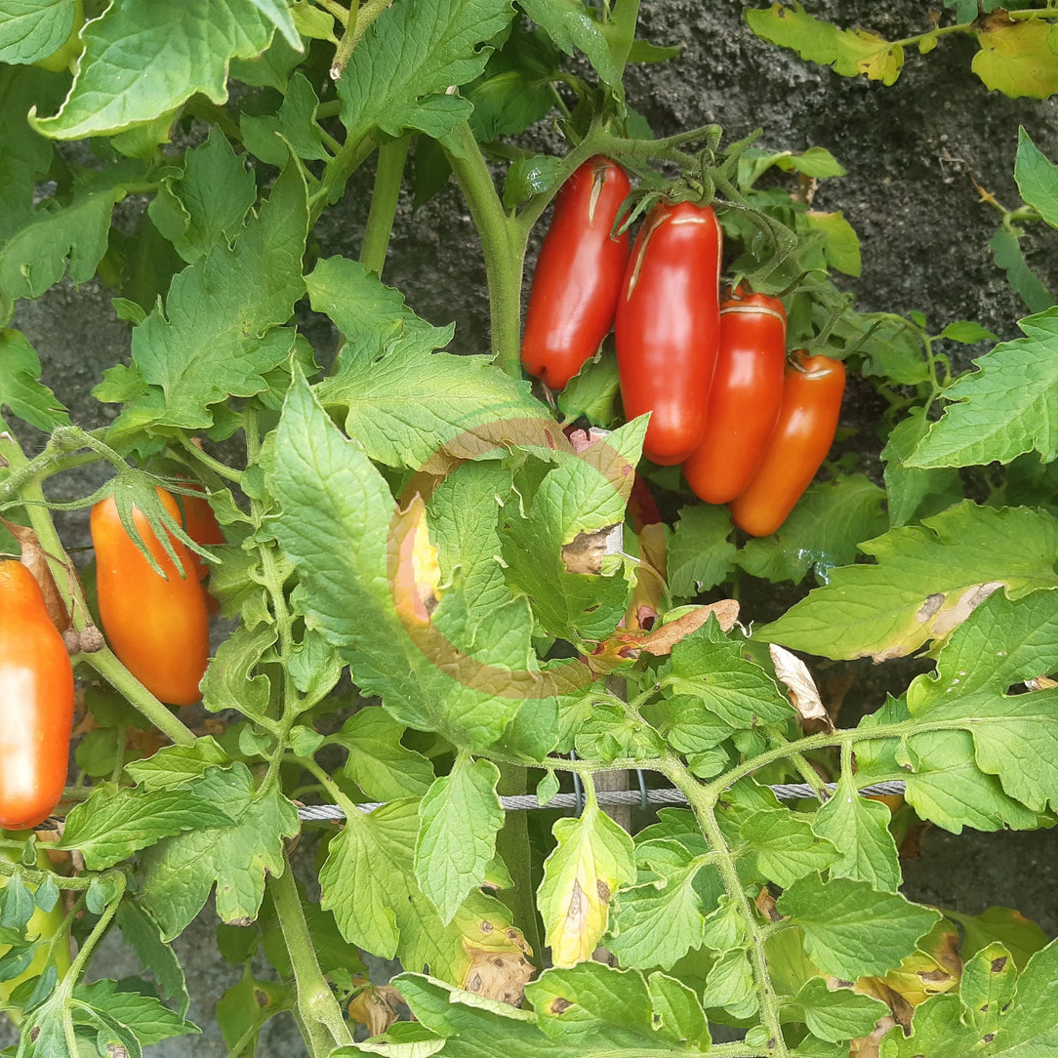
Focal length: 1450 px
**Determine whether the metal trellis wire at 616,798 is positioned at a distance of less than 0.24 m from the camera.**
no

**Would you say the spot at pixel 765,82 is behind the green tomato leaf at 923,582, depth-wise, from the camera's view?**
yes

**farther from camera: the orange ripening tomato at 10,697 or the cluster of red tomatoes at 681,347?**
the cluster of red tomatoes

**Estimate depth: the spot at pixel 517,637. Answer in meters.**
approx. 0.350 m

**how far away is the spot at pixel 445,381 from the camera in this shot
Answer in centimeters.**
approx. 43.2 cm

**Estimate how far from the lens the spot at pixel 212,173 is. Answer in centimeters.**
approx. 44.6 cm

